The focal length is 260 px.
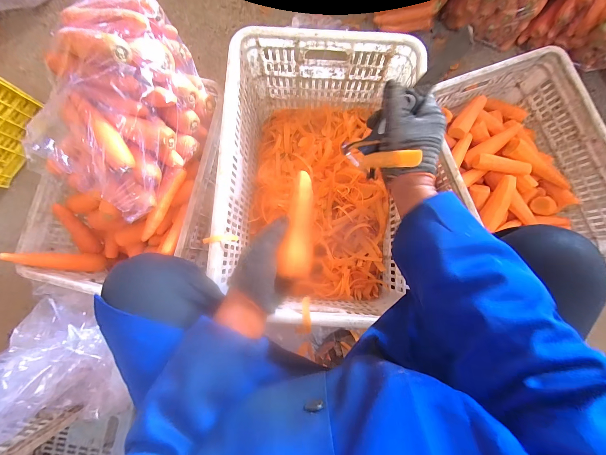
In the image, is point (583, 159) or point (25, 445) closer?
point (25, 445)

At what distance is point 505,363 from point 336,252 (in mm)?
478

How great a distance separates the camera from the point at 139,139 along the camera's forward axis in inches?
16.59

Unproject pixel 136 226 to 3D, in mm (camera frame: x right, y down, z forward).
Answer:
(-385, -2, 594)

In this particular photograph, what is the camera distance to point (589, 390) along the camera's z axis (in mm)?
189

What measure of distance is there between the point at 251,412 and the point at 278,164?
24.95 inches

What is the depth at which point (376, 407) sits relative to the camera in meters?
0.219

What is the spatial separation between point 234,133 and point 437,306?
506 millimetres

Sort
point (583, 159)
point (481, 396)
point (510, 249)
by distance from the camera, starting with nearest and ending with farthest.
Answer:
point (481, 396) → point (510, 249) → point (583, 159)

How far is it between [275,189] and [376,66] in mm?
402

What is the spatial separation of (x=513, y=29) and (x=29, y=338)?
1586 millimetres

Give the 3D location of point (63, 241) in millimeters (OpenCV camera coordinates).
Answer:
(-598, 34, 639)

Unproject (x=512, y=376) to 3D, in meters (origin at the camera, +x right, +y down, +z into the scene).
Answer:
(0.183, 0.129, 0.223)

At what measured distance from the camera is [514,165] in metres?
0.635

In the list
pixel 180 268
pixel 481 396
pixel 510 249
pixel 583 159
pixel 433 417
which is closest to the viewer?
pixel 433 417

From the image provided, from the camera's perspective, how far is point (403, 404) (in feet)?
0.687

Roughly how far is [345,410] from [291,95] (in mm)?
765

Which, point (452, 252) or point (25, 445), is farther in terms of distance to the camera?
point (25, 445)

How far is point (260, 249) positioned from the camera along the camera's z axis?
1.102 ft

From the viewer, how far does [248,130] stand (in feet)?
2.240

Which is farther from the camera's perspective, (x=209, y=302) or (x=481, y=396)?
(x=209, y=302)

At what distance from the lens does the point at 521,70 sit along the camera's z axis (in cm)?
65.8

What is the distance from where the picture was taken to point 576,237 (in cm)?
31.3
